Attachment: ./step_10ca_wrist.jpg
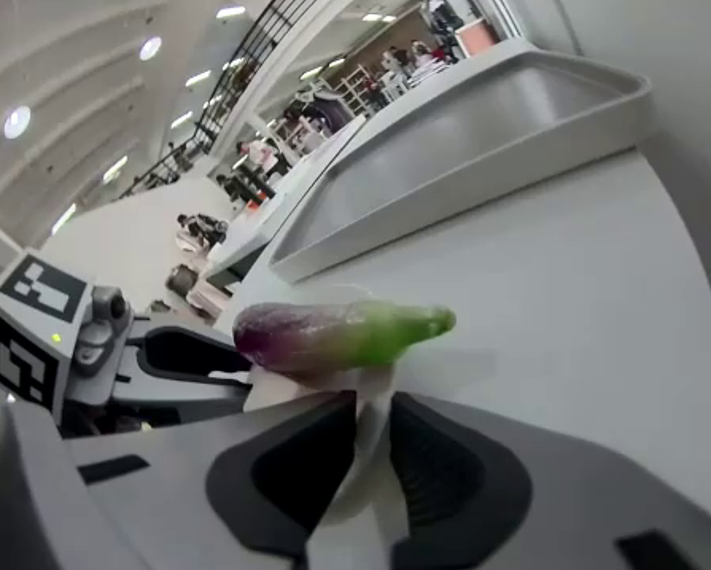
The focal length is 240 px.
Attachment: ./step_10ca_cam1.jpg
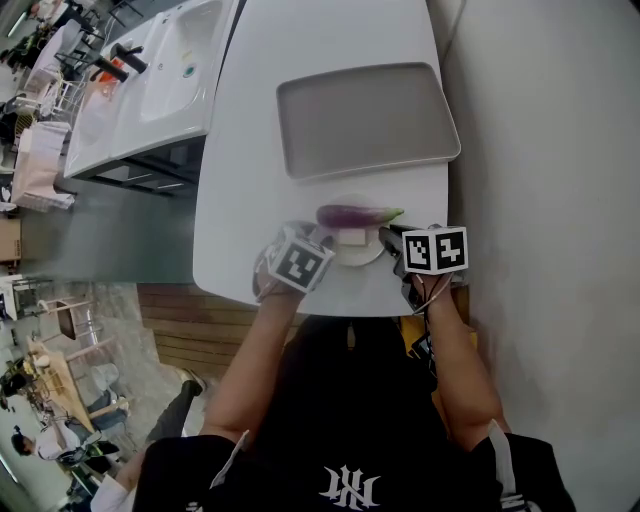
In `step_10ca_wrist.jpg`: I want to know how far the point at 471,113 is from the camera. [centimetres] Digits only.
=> 21.6
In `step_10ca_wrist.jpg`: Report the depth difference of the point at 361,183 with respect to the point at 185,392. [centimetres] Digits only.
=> 16.6
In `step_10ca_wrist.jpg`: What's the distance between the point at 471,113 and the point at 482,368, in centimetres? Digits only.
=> 27.3
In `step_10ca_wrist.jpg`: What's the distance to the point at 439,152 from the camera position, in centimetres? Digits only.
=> 21.4
